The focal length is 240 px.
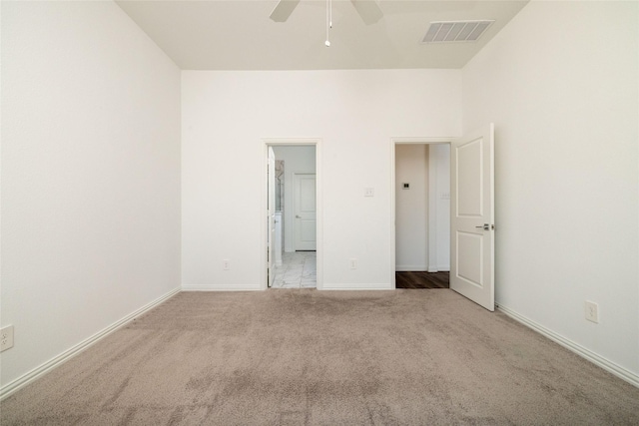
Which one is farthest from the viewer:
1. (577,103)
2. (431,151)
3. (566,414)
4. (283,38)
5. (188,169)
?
(431,151)

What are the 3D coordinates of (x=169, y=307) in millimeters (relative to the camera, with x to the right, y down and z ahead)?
(-1591, 1004, 2586)

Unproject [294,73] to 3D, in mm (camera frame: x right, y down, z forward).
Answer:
(-330, -1813, 3168)

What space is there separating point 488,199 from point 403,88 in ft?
5.74

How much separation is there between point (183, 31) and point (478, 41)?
308 centimetres

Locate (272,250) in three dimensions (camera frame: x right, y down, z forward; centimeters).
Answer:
(-68, 55, 352)

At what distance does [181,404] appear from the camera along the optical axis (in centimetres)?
128

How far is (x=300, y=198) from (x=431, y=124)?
4087 millimetres

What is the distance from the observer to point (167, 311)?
248cm

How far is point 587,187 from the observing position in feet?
5.56

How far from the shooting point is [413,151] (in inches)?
169

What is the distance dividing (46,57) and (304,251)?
5555mm

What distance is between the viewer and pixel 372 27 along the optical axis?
2410 mm

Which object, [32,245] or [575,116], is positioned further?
[575,116]

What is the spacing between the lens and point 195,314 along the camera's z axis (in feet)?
7.92

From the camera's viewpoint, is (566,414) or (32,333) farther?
(32,333)

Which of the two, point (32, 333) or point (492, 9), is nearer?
point (32, 333)

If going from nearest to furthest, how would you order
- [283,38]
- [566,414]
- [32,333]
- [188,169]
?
[566,414] < [32,333] < [283,38] < [188,169]

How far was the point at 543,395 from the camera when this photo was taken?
134cm

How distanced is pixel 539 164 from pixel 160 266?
3.83m

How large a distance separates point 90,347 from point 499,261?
3.70 metres

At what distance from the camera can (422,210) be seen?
430cm

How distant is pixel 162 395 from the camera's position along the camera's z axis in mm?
1339
